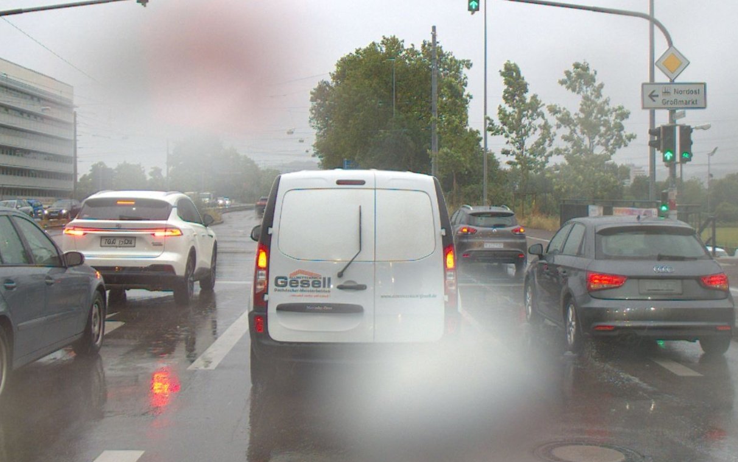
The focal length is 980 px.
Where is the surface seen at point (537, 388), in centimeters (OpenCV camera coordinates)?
(133, 118, 776)

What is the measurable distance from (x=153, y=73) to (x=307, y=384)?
7777 mm

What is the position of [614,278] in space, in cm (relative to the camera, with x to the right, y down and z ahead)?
(247, 45, 986)

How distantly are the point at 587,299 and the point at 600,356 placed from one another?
56 centimetres

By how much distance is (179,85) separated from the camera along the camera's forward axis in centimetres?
1424

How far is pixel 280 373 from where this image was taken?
7.64 metres

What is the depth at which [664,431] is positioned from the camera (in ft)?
31.9

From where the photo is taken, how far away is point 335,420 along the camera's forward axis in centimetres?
750

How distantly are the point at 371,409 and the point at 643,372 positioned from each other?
340cm

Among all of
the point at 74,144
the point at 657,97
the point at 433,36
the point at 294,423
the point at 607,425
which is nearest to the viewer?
the point at 294,423

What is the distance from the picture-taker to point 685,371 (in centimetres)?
952

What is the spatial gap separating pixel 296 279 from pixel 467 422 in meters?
1.68

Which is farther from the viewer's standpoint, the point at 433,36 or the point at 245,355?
the point at 433,36

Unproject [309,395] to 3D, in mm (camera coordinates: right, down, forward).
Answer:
(-457, 1190, 7547)

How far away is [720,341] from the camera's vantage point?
10016 mm

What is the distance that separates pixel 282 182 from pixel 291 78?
78 centimetres

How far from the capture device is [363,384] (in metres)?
7.56

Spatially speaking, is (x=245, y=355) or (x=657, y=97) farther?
(x=657, y=97)

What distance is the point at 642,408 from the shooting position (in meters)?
9.54

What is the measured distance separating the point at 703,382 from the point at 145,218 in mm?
8127

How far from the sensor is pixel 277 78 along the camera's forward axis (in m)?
7.58

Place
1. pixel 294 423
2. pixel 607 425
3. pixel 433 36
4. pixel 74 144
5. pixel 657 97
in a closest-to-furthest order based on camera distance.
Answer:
pixel 294 423
pixel 607 425
pixel 74 144
pixel 657 97
pixel 433 36

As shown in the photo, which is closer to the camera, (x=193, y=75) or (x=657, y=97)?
(x=193, y=75)
